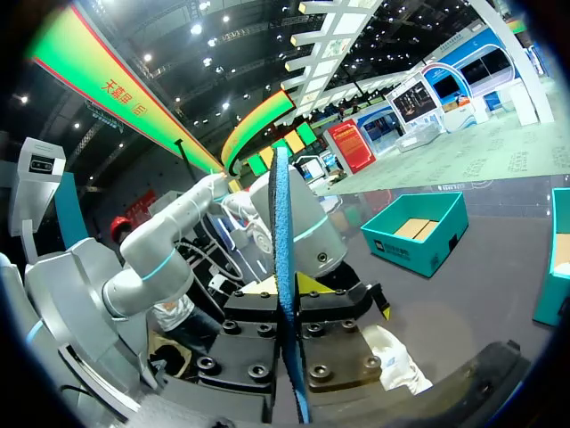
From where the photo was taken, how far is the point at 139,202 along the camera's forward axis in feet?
20.14

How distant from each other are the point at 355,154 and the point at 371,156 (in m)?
0.72

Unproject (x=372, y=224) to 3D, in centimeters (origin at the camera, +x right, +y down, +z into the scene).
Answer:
(37.7, 8.6, 79.1)

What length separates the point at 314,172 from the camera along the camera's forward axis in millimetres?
7722

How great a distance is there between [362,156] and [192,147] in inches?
277.70

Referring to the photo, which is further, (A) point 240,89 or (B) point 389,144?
(B) point 389,144

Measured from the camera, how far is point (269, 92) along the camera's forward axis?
23.333 feet

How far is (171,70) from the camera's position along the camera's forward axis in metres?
3.77

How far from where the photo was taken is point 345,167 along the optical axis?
24.792 ft

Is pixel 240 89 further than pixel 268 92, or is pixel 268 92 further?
pixel 268 92

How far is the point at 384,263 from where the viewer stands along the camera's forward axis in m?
0.67

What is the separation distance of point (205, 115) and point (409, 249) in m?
7.92

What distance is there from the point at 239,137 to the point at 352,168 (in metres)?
4.87

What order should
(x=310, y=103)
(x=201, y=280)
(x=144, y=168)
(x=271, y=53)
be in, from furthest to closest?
(x=310, y=103), (x=144, y=168), (x=271, y=53), (x=201, y=280)

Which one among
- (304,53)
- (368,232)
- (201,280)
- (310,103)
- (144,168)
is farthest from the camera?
(310,103)

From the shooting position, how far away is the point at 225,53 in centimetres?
426.0

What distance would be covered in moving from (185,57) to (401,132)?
8.54 meters

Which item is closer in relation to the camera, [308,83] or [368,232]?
[368,232]

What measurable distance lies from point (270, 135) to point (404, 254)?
826.3 centimetres

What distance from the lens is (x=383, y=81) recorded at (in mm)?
7367

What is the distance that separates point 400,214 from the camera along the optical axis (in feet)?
2.67

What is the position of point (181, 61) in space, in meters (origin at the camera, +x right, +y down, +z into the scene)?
(-3.172, -4.240, 3.657)

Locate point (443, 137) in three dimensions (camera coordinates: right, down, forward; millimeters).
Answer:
(4876, -2130, 4213)
